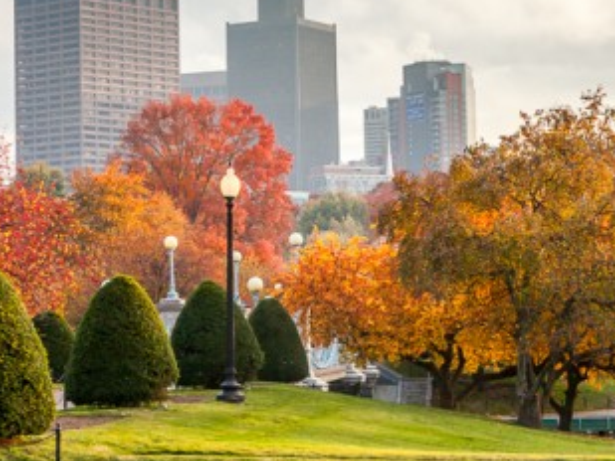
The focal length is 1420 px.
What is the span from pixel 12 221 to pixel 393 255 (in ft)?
49.4

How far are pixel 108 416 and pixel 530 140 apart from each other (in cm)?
1844

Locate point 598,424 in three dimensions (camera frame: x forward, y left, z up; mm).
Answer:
(53704, -10596, -7101)

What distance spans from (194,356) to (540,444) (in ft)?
32.9

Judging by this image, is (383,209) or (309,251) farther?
(309,251)

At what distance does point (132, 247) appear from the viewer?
72.4 m

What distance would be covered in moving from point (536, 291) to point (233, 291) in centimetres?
894

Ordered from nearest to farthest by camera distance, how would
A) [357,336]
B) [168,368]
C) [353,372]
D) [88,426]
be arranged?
1. [88,426]
2. [168,368]
3. [357,336]
4. [353,372]

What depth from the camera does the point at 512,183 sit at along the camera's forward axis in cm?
4148

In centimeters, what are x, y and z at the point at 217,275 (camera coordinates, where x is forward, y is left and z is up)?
(7700, 487, -244)

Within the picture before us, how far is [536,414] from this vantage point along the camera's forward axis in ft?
137

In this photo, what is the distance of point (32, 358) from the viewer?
2141cm

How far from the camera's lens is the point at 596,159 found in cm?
4191

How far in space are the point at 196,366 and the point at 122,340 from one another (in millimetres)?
8894

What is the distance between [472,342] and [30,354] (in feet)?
80.2

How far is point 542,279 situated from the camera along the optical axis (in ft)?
128

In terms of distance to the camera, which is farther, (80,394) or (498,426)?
(498,426)

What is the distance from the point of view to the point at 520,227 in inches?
1553

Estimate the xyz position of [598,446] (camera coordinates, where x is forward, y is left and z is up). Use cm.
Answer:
(3548, -700, -522)

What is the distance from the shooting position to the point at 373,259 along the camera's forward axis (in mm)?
50367

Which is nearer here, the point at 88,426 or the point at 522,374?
the point at 88,426

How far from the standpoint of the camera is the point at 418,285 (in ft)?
132

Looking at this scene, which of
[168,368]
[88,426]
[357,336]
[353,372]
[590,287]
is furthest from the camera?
[353,372]
